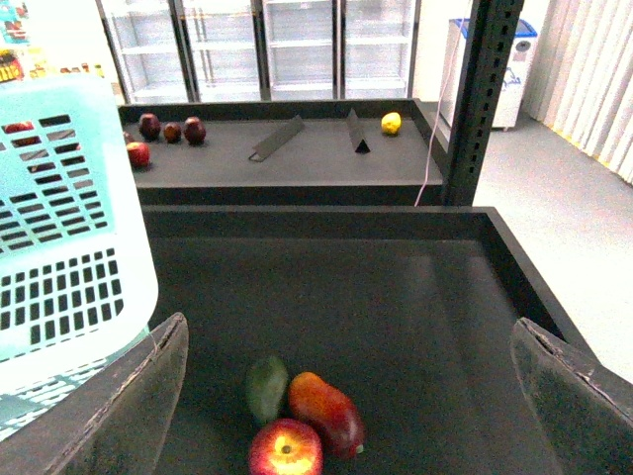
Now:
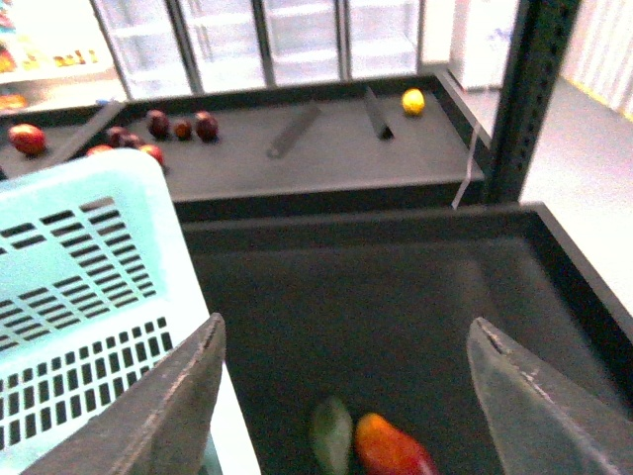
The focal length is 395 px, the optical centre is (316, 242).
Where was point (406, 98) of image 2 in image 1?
[385, 118]
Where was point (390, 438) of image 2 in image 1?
[320, 390]
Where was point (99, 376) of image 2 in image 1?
[45, 292]
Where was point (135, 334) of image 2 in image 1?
[84, 261]
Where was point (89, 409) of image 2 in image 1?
[32, 318]
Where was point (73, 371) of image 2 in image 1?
[21, 288]
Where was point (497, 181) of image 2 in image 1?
[452, 184]
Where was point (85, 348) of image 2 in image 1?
[35, 270]
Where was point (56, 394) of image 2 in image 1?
[3, 305]
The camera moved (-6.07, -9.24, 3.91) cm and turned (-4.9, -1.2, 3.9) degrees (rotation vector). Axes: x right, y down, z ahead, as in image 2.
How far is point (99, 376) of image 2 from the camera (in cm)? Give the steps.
Match in image 1: (45, 292)
Lens distortion: small
With the camera's turn undone = (45, 292) rotated by (4.9, 1.2, -3.9) degrees = (62, 275)
Disparity in y = 275 - 376 = -101 px
Pixels from centre = 275 - 242 = 33 px
Depth = (focal length × move down - pixels from centre × move ahead) / disparity = (395 × (-9.24) - 33 × 3.91) / (-101) = (-3649.8 - 129.03) / (-101) = -3778.83 / (-101) = 37.4 cm
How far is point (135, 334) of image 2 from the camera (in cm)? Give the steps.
Match in image 1: (84, 261)
Lens distortion: small
With the camera's turn undone = (84, 261) rotated by (4.9, 1.2, -3.9) degrees = (96, 242)
Disparity in y = 242 - 334 = -92 px
Pixels from centre = 242 - 242 = 0 px
Depth = (focal length × move down - pixels from centre × move ahead) / disparity = (395 × (-9.24) - 0 × 3.91) / (-92) = (-3649.8 - 0) / (-92) = -3649.8 / (-92) = 39.7 cm
